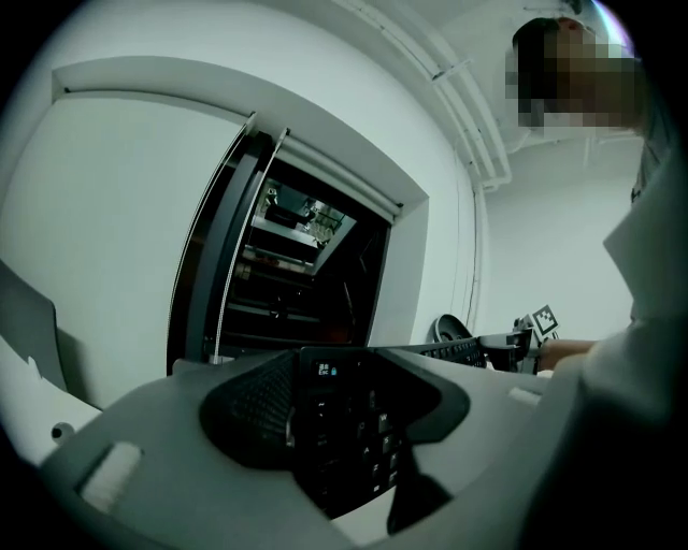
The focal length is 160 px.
extra depth of the surface at (x=484, y=251) over the surface at (x=434, y=306): 52 centimeters
extra depth of the surface at (x=386, y=216) over the surface at (x=209, y=266): 43 centimeters
extra depth of the surface at (x=489, y=291) over the surface at (x=233, y=247): 86 centimeters
the surface at (x=366, y=198) depth (from camera): 78 centimeters
